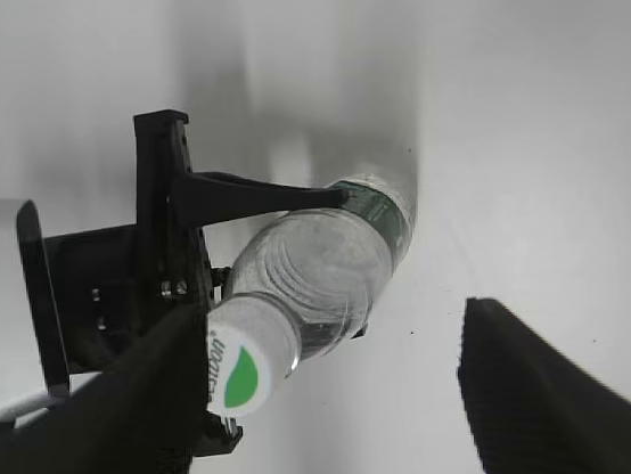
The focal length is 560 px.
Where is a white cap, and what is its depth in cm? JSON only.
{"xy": [253, 340], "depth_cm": 16.4}
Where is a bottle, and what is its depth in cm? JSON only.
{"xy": [306, 280], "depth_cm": 20.2}
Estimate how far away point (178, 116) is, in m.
0.27
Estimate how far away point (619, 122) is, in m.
0.28
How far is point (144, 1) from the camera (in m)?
0.34
